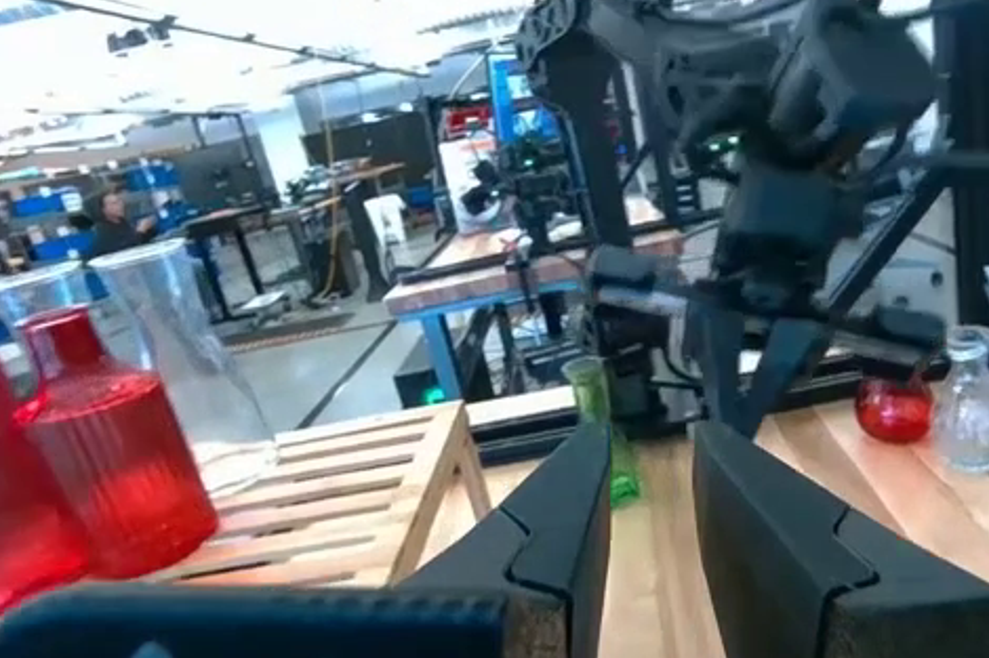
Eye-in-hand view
**Question:** If a point cloud filter discards everything nearer than a cutoff distance, which of the green vase at pixel (581, 371) or the red vase at pixel (104, 432) could survive while the other is cut? Return JSON.
**Answer:** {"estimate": "the green vase"}

**Question:** Were the two exactly the same model, which would appear tinier in this gripper's view, the green vase at pixel (581, 371) or the red vase at pixel (104, 432)? Return JSON.
**Answer:** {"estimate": "the green vase"}

**Question:** If the photo were rotated 180 degrees, which side of the red vase at pixel (104, 432) would the green vase at pixel (581, 371) be on, right or left? Return JSON.
**Answer:** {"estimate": "left"}

